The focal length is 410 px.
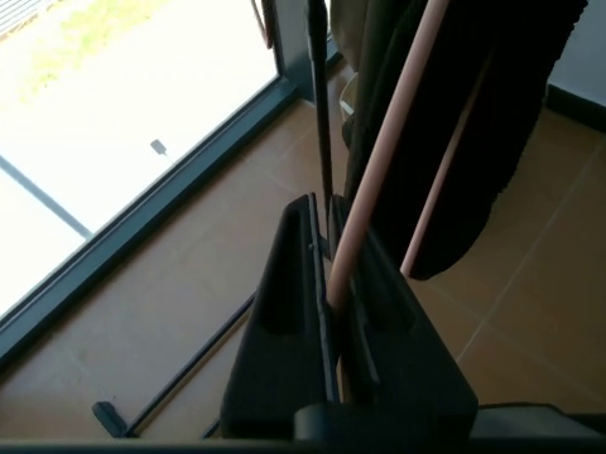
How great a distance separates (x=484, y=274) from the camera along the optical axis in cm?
124.0

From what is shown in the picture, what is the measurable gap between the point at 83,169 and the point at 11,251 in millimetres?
343

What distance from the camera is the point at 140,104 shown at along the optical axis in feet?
4.287

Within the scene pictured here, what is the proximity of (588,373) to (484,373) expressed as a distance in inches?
10.25

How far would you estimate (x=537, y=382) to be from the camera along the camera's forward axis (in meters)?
1.079

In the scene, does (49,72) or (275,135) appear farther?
(275,135)

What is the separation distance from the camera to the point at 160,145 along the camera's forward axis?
145.3 centimetres

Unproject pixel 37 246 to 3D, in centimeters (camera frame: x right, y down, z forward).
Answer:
(-87.4, 6.4, 131.8)

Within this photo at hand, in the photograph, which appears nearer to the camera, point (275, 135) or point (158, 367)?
point (158, 367)

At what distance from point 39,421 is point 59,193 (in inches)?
26.87

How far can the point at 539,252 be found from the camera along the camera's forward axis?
1.251 metres

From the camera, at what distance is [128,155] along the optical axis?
1.380 metres

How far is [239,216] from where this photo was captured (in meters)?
1.436

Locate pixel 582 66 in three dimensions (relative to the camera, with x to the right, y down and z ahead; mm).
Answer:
(891, -515, 1320)

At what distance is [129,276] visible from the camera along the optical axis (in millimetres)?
1363

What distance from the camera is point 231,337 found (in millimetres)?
1221

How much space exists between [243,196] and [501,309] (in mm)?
908

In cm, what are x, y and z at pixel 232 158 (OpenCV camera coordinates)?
(-27.0, -26.4, 156.7)

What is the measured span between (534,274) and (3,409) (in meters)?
1.628

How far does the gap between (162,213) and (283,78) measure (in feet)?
2.415

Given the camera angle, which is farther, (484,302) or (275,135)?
(275,135)
